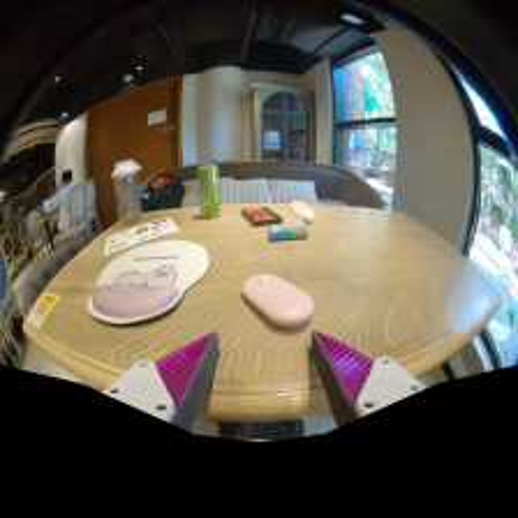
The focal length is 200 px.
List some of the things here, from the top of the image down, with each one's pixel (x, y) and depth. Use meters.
glass door cabinet: [283, 130]; 2.308 m
clear plastic bottle: [126, 174]; 0.479 m
green bottle: [206, 176]; 0.495 m
striped cushion: [280, 190]; 1.334 m
striped cushion: [255, 190]; 1.298 m
black backpack: [165, 193]; 1.353 m
black and red box: [262, 216]; 0.514 m
white paper sheet: [139, 234]; 0.480 m
white mouse pad: [146, 280]; 0.292 m
pink computer mouse: [283, 304]; 0.230 m

